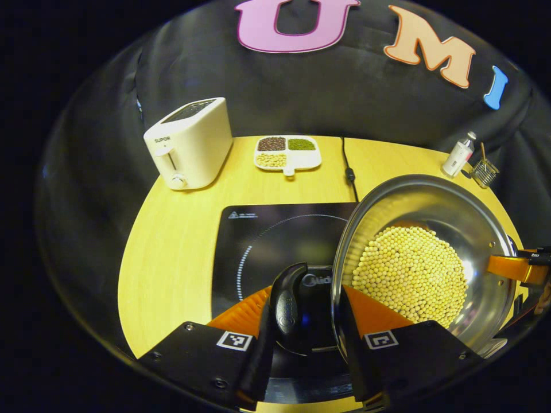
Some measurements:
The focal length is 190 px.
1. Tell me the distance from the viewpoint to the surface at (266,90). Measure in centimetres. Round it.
~41 cm.
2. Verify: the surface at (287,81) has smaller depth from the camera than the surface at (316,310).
Nope.
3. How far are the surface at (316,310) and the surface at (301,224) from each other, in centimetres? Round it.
~13 cm.
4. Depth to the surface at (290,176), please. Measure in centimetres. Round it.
~38 cm.
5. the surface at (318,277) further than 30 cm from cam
Nope.
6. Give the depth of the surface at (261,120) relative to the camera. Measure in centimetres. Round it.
~49 cm.
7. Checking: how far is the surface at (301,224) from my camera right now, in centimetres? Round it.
~24 cm.
